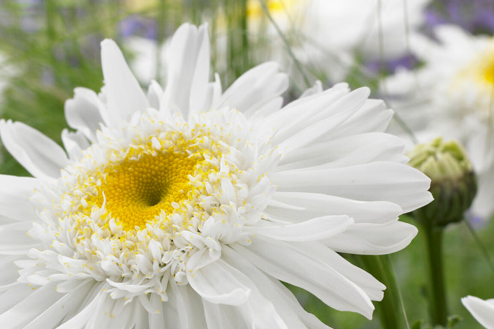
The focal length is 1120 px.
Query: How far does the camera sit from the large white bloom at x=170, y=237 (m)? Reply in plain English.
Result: About 0.217 m from the camera.
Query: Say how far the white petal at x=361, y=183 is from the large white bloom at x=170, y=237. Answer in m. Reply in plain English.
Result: Roughly 0.038 m.
